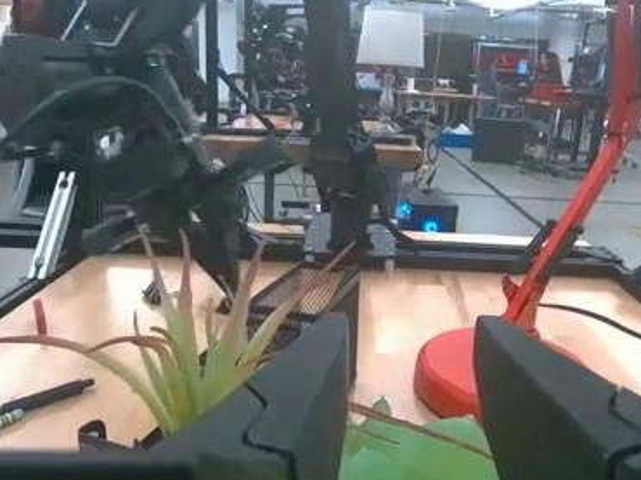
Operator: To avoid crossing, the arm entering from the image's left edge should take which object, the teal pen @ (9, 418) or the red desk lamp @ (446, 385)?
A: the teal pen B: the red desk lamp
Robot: A: the teal pen
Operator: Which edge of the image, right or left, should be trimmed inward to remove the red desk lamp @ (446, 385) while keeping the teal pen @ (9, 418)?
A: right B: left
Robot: A: right
